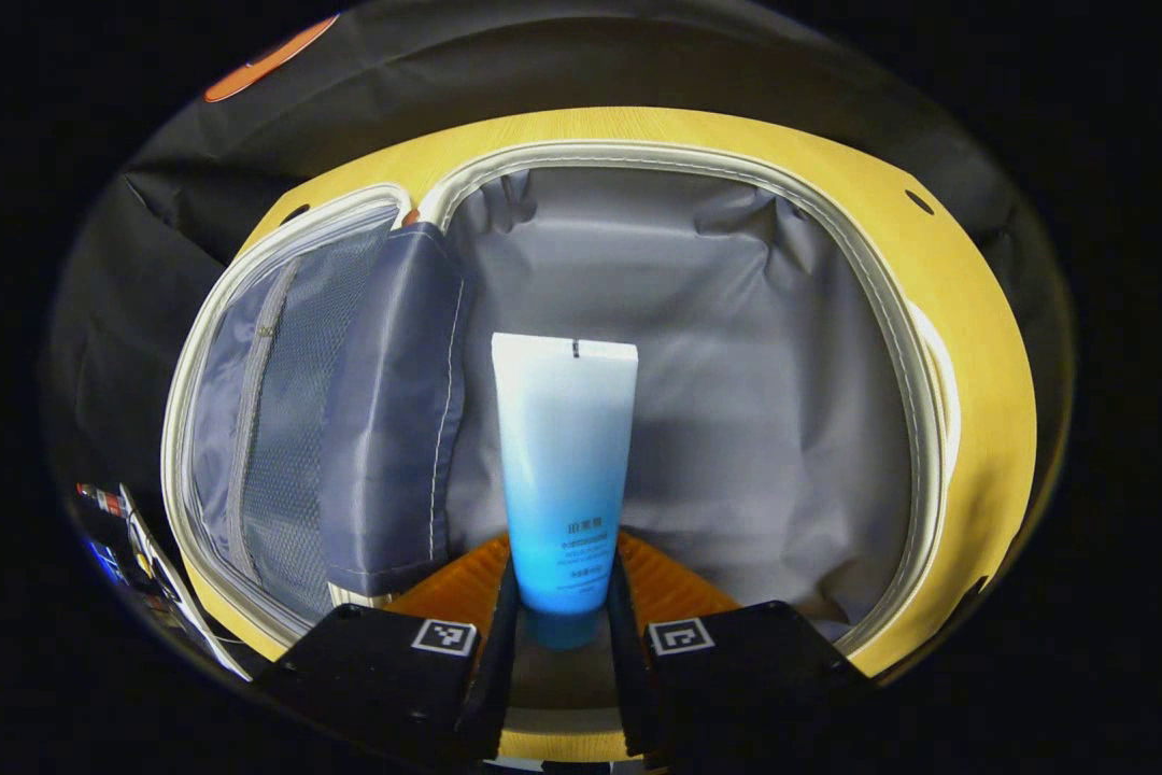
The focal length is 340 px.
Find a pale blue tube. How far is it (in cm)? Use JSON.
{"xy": [565, 378], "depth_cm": 7.4}
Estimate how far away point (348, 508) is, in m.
0.08
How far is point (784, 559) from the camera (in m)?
0.11
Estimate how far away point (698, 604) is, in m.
0.08
